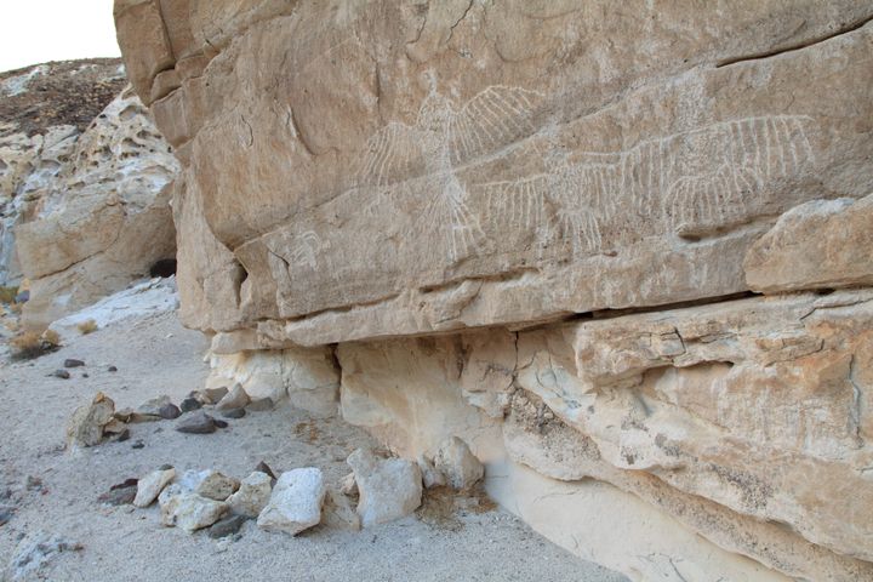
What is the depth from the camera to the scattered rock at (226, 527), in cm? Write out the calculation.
Edge pixels: (207, 534), (246, 519)
True size across the line of sight ≈ 18.9 cm
Apparent size = √((246 - 207)² + (534 - 519)²) = 42 px
Focal length ≈ 680 px
Depth = focal length · true size / apparent size = 680 · 18.9 / 42 = 306.0 cm
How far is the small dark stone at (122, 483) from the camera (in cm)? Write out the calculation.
Edge pixels: (110, 487), (138, 481)
True size across the line of sight ≈ 15.3 cm
Apparent size = √((138 - 110)² + (487 - 481)²) = 29 px
Depth = focal length · true size / apparent size = 680 · 15.3 / 29 = 358.8 cm
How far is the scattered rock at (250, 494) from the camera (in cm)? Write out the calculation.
Edge pixels: (266, 473), (236, 514)
True size across the line of sight ≈ 24.3 cm
Apparent size = √((266 - 236)² + (514 - 473)²) = 51 px
Depth = focal length · true size / apparent size = 680 · 24.3 / 51 = 324.0 cm
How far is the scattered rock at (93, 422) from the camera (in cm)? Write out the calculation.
Edge pixels: (104, 393), (74, 446)
True size across the line of sight ≈ 37.3 cm
Apparent size = √((104 - 74)² + (446 - 393)²) = 61 px
Depth = focal length · true size / apparent size = 680 · 37.3 / 61 = 415.8 cm
